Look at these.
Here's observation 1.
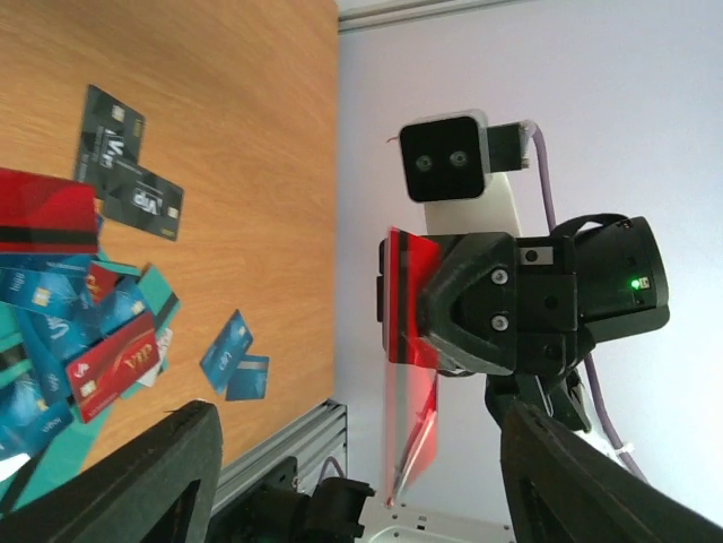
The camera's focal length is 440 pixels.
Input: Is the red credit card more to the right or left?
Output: Left.
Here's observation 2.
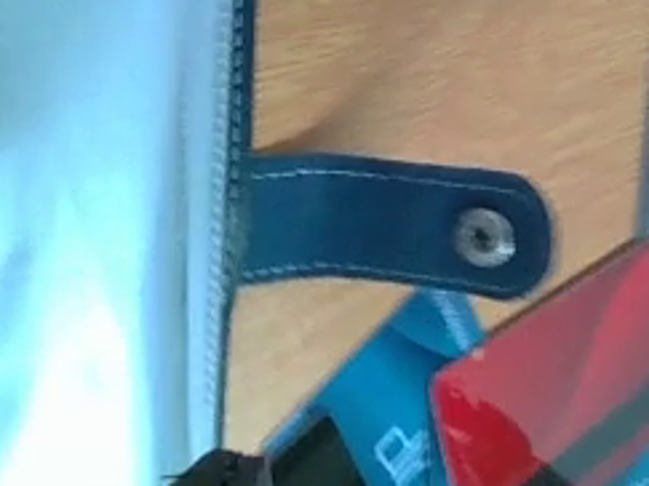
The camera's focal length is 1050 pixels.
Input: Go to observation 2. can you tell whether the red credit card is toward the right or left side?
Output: Right.
